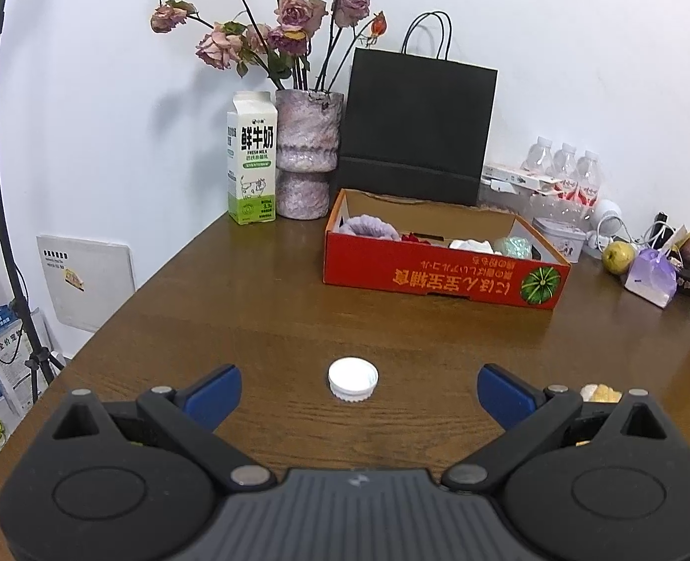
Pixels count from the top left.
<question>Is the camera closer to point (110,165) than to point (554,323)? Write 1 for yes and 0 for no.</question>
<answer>0</answer>
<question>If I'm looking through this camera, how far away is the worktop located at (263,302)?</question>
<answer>414 millimetres</answer>
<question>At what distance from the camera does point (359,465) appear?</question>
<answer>235 millimetres</answer>
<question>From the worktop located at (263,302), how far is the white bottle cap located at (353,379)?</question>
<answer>167 millimetres</answer>
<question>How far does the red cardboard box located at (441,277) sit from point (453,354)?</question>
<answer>116 millimetres</answer>
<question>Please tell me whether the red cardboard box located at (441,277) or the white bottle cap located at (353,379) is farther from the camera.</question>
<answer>the red cardboard box</answer>
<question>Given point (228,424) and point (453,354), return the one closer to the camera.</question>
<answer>point (228,424)</answer>
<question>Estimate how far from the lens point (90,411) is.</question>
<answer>74 millimetres</answer>
